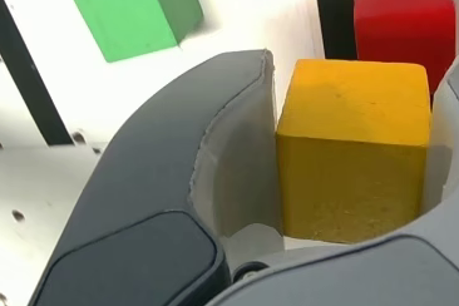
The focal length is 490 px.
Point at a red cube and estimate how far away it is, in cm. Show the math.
Position in the image: (403, 16)
Edges: (356, 37), (454, 33)
Size in pixels = √((454 − 356)² + (37 − 33)²) = 98 px
True size ≈ 3.9 cm
Distance = focal length × true size / size in pixels = 490 × 3.9 / 98 = 19.5 cm
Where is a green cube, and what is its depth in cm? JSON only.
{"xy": [138, 4], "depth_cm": 21.1}
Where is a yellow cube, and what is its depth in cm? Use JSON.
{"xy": [330, 181], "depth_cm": 12.0}
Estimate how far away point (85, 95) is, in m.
0.294
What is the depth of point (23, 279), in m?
0.407
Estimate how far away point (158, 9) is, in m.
0.211
